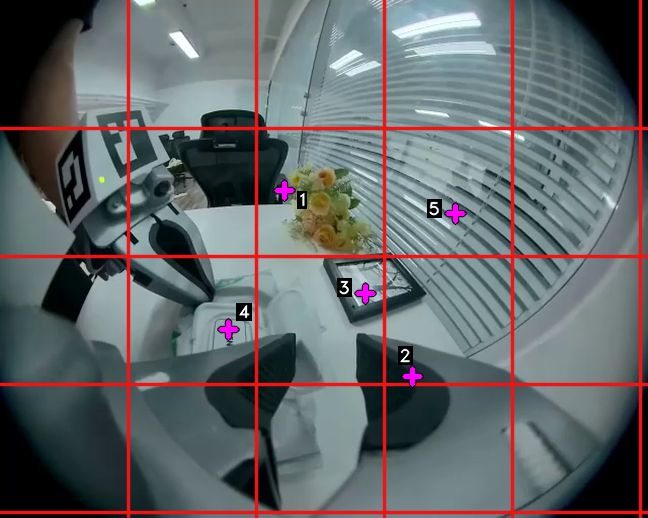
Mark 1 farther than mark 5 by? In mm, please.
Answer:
977
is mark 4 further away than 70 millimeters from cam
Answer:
yes
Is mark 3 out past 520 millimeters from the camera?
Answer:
no
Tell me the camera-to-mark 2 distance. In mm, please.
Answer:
55
